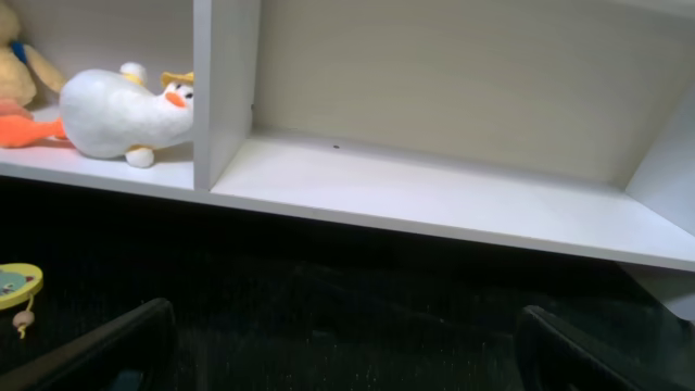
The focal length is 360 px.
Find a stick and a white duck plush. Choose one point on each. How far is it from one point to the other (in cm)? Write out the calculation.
Stick: at (16, 285), depth ≈ 27.5 cm
White duck plush: at (124, 109), depth ≈ 30.3 cm
Offset across the image ≈ 15.9 cm
Depth offset = 30.3 − 27.5 = 2.8 cm
Total distance = √(offset across the image² + depth offset²) = √(15.9² + 2.8²) = 16.1 cm
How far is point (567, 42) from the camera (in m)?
0.446
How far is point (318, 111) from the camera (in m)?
0.480
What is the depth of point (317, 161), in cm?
41.6
